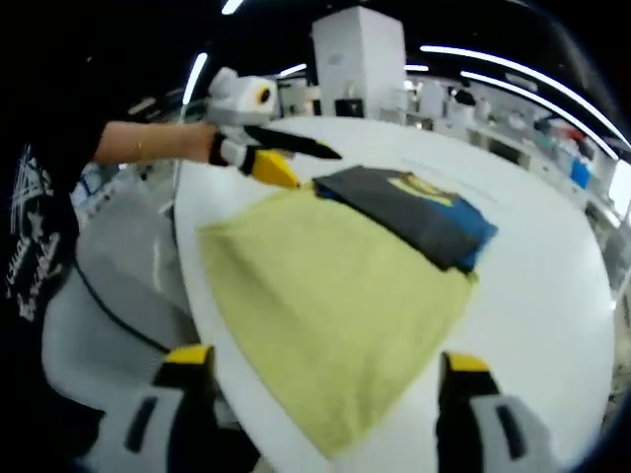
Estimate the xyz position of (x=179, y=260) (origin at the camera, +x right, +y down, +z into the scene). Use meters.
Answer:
(-0.247, 0.008, 0.295)

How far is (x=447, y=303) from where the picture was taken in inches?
7.45

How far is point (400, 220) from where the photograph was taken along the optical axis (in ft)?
0.958

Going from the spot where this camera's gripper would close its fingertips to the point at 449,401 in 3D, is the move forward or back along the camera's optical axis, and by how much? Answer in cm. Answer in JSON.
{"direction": "back", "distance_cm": 6.9}

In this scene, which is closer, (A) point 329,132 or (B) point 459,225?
(B) point 459,225

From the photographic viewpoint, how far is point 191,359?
0.254 feet

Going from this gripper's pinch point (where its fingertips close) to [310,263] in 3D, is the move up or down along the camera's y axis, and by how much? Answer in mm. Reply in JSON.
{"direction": "up", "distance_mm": 46}

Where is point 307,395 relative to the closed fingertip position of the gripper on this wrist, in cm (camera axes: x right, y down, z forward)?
(-2.5, 5.8, 1.3)

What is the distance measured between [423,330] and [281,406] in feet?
0.473

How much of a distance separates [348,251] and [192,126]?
0.267 meters

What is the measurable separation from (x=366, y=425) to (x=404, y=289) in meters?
0.142

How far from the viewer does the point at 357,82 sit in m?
2.037

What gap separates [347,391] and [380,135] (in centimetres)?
91.2

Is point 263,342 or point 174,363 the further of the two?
point 263,342

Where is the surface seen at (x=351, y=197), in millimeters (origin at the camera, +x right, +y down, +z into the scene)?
(48, -101, 345)

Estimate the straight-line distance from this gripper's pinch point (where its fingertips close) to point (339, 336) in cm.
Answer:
5.4

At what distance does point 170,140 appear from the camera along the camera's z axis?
0.188m

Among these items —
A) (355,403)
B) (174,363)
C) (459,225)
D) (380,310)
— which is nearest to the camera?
(174,363)

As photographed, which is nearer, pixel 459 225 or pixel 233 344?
pixel 233 344

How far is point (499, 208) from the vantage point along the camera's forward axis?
0.317m

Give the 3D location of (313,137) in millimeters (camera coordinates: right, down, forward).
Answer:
(-46, -511, 787)

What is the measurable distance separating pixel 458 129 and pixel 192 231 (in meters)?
2.517

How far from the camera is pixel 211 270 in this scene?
0.836 ft

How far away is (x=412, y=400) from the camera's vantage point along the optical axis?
0.416 feet

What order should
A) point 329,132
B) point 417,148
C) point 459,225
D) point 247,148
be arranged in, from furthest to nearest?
point 329,132 > point 417,148 > point 459,225 > point 247,148

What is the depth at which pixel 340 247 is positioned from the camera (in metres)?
0.265

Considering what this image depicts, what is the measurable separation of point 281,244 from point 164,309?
0.181 meters
